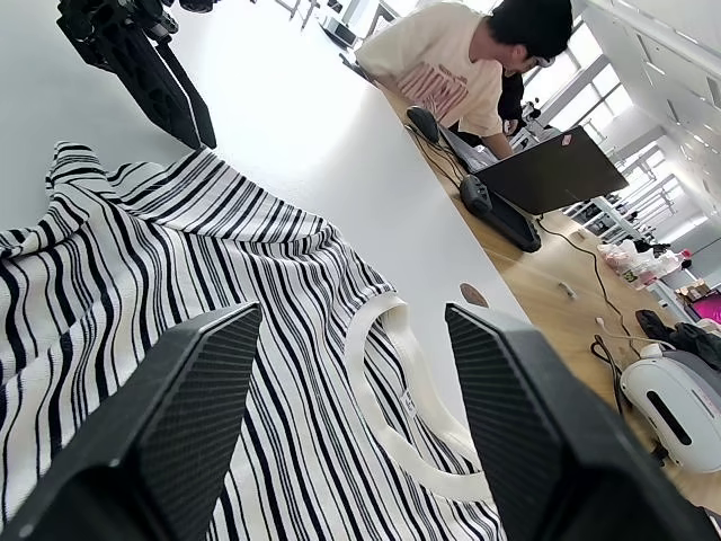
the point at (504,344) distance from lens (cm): 6.9
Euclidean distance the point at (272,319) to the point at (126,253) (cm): 8.9
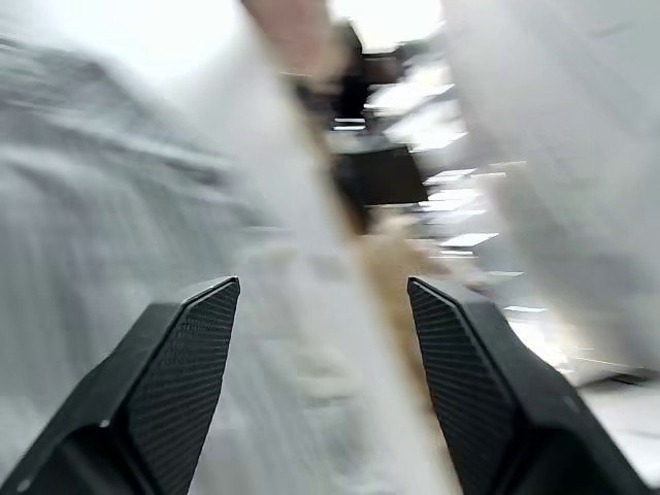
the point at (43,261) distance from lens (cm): 13.8
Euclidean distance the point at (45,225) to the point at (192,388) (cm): 13.2
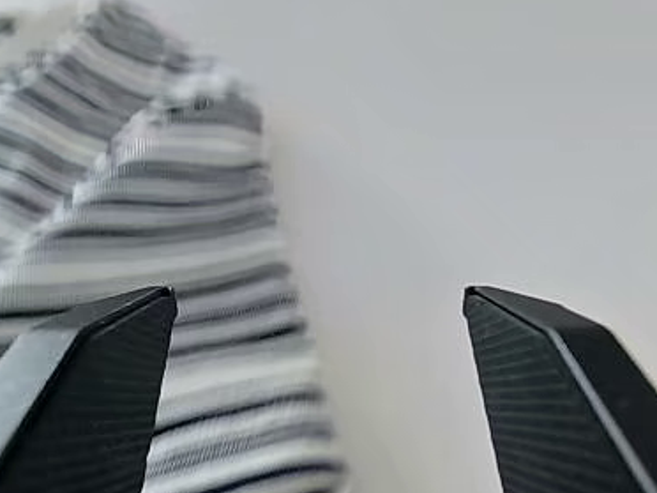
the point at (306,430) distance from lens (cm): 12.3
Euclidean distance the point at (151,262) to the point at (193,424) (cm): 5.1
